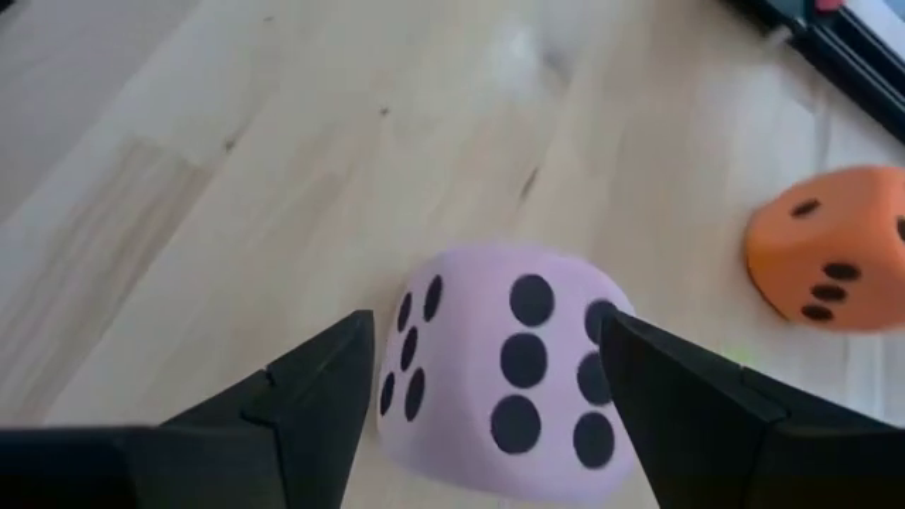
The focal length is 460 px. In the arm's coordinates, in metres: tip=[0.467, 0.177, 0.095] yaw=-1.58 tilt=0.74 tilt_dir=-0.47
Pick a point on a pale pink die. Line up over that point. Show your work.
Pale pink die: at (515, 368)
Where the gripper would land: (415, 350)
Offset right in the picture ~ 0.023 m
Offset up in the picture ~ -0.007 m
Picture right, in the arm's axes = (cos(yaw), sin(yaw)) = (cos(-1.58), sin(-1.58)) = (-0.009, -1.000)
Picture up, in the arm's axes = (-sin(yaw), cos(yaw)) = (1.000, -0.009)
Move = offset right * picture right + offset up * picture up = 0.023 * (-0.009, -1.000) + (-0.007) * (1.000, -0.009) = (-0.007, -0.023) m
Target = tip + move = (0.467, 0.177) + (-0.007, -0.023) = (0.460, 0.154) m
Length of the move = sqrt((-0.007)**2 + (-0.023)**2) = 0.024 m
Lined up before the move (within 0.02 m)? 0.024 >= 0.02, so no
